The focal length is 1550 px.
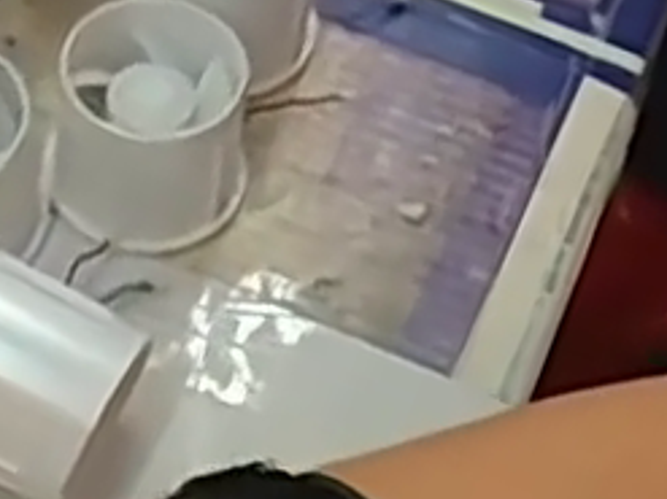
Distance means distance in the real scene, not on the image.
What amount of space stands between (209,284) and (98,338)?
65 millimetres

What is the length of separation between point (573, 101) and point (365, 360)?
118mm

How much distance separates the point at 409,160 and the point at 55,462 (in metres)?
0.16

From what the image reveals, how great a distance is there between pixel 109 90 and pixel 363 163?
0.08 metres

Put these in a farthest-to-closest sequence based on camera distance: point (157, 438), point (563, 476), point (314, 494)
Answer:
point (157, 438) → point (563, 476) → point (314, 494)

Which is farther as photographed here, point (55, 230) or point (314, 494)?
point (55, 230)

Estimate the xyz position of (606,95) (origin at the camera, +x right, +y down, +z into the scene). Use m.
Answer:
(0.086, -0.049, 0.499)

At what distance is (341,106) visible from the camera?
0.47 metres

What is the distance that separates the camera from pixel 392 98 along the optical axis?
0.48 metres

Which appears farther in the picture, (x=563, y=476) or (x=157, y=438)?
(x=157, y=438)

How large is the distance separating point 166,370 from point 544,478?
0.14 metres

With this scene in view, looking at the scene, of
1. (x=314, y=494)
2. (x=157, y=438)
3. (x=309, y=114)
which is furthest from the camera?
(x=309, y=114)

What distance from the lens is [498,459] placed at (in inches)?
12.80

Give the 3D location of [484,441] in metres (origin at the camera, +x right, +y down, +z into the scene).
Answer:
(0.032, 0.040, 0.328)

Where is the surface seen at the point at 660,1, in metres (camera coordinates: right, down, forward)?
(0.108, -0.082, 0.521)

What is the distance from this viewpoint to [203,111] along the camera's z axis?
0.43 metres

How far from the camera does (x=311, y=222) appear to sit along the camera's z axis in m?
0.46

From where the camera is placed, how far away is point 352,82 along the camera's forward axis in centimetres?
48.9

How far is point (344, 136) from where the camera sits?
1.551ft

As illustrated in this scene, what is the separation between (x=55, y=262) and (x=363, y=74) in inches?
4.62

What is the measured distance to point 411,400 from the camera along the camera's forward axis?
0.43 metres

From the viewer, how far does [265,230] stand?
1.486 feet

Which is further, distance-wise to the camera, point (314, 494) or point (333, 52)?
point (333, 52)
